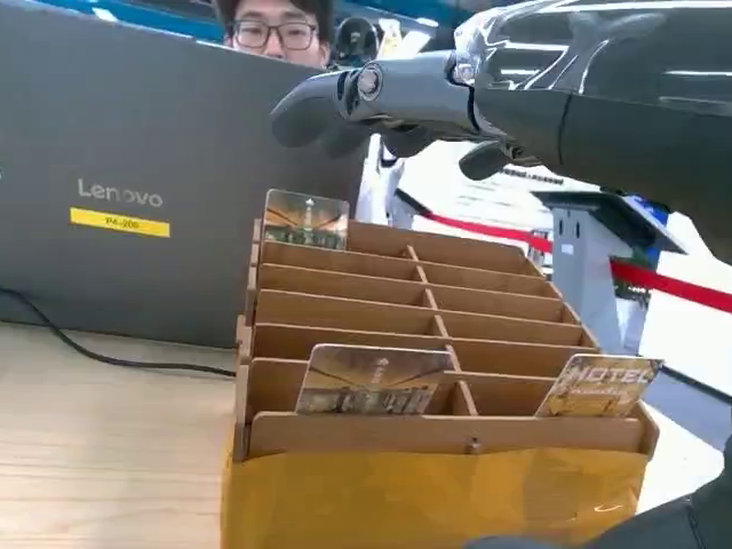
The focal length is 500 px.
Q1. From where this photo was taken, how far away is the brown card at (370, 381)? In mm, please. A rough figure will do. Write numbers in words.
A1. one hundred ninety-eight millimetres

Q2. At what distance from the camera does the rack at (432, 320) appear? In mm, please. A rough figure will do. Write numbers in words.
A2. two hundred eighty-six millimetres

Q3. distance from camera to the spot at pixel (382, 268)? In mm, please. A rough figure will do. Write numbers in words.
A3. three hundred twenty-six millimetres

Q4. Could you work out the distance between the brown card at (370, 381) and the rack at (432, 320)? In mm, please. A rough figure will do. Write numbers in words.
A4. ninety-seven millimetres

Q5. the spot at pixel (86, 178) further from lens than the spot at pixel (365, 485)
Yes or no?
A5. yes

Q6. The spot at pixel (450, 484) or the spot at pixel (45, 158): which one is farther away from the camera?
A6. the spot at pixel (45, 158)

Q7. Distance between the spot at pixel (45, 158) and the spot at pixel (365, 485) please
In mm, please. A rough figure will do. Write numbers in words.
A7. three hundred thirty-seven millimetres

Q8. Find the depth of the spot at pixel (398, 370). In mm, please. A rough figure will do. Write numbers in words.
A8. one hundred ninety-six millimetres

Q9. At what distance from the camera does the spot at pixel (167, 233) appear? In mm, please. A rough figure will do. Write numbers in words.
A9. four hundred nine millimetres

